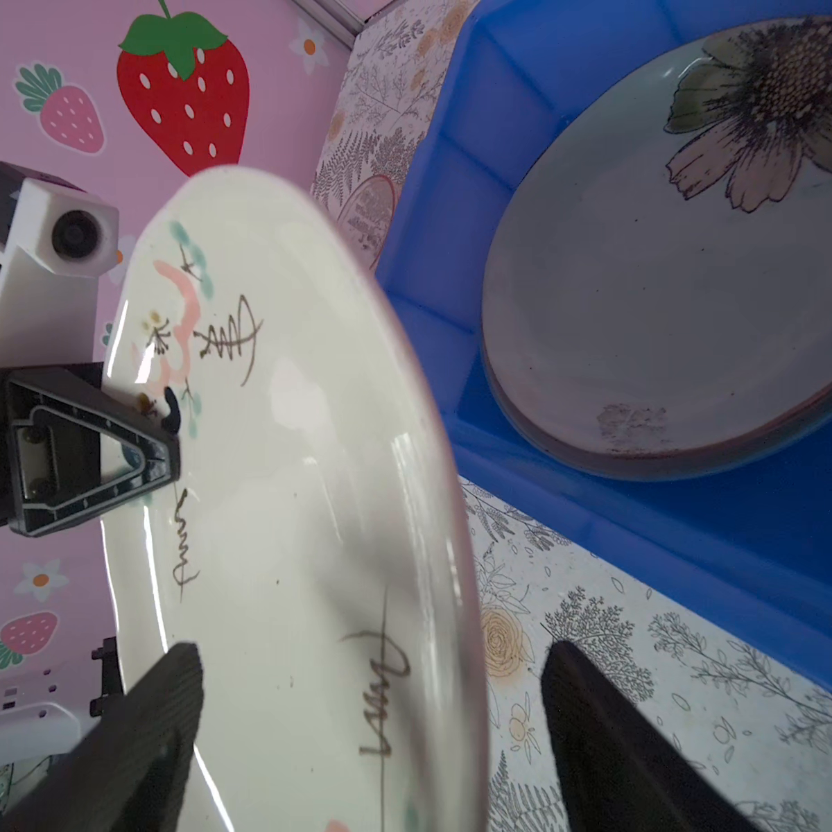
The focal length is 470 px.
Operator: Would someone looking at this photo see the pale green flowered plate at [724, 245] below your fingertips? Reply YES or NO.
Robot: NO
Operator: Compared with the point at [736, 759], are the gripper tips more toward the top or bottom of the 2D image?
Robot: top
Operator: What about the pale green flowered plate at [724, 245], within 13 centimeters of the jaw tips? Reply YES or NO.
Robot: NO
